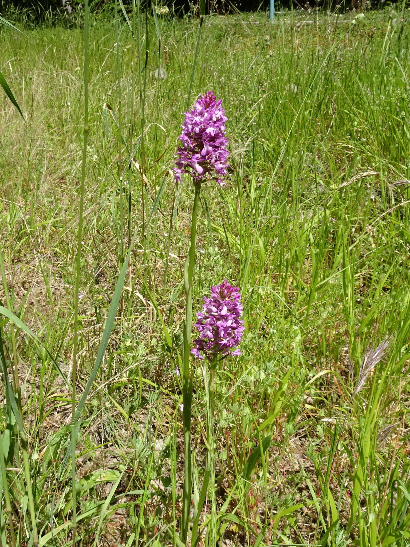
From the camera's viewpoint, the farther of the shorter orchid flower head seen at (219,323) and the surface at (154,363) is the surface at (154,363).
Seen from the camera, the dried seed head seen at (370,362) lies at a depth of 21.0 inches.
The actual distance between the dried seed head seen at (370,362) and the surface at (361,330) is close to 6.7 inches.
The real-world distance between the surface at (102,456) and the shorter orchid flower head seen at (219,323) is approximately 7.3 inches.
